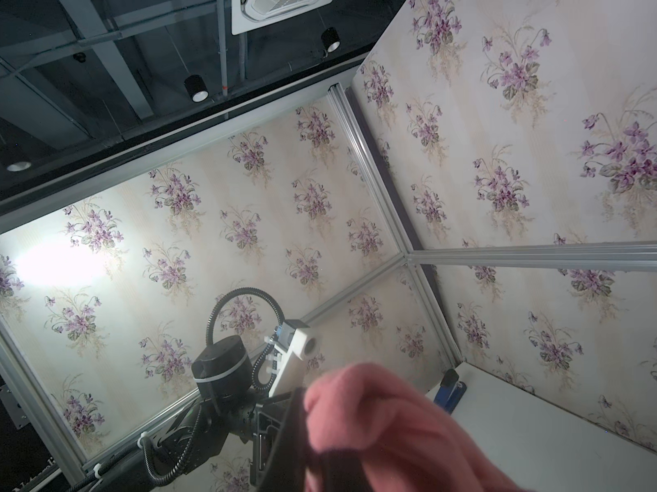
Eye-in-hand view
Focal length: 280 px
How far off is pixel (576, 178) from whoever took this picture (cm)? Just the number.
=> 51
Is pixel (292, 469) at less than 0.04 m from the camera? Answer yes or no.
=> No.
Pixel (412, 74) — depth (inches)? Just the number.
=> 27
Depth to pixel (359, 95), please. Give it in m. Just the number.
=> 0.89
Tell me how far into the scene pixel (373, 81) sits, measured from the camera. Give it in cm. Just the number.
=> 81
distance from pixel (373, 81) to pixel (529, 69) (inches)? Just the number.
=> 16
